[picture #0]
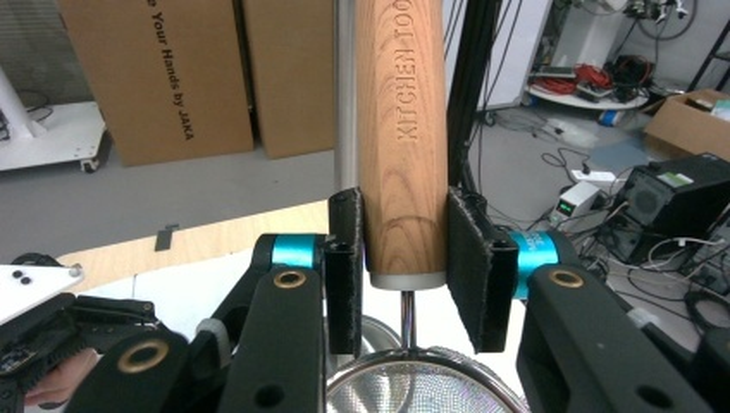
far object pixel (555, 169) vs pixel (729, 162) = pixel (555, 169)
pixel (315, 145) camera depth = 1.9 meters
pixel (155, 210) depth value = 1.6 meters
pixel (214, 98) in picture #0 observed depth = 1.7 meters
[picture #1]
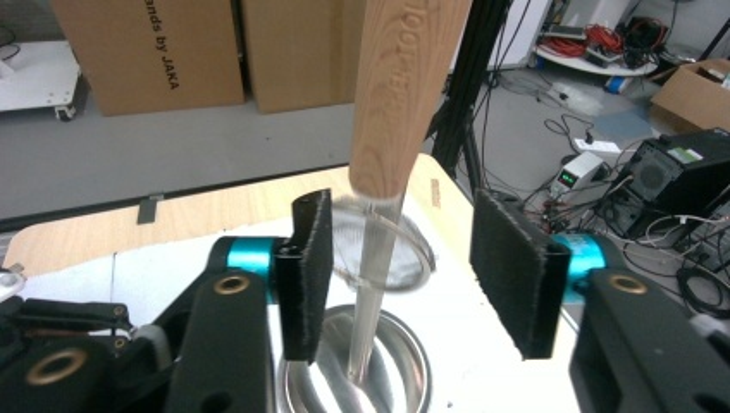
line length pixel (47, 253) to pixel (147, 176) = 1.1 meters
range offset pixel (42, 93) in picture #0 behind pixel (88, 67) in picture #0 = 0.7 meters
